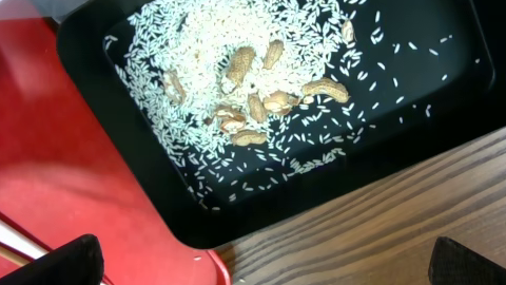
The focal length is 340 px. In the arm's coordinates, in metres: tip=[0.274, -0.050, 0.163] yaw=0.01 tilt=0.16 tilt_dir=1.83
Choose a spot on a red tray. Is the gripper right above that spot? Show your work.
Red tray: at (56, 182)
Where the gripper would land: (275, 114)
Offset right in the picture ~ -0.186 m
Offset up in the picture ~ -0.065 m
Picture right, in the arm's axes = (cos(yaw), sin(yaw)) = (cos(0.01), sin(0.01)) = (1.000, 0.010)
Picture up, in the arm's axes = (-sin(yaw), cos(yaw)) = (-0.010, 1.000)
Move = offset right * picture right + offset up * picture up = -0.186 * (1.000, 0.010) + (-0.065) * (-0.010, 1.000) = (-0.185, -0.067) m
Goal = tip + move = (0.274, -0.050) + (-0.185, -0.067) = (0.089, -0.117) m
Length of the move = sqrt((-0.185)**2 + (-0.067)**2) = 0.197 m
Lined up (within 0.02 m)? 0.197 >= 0.02, so no
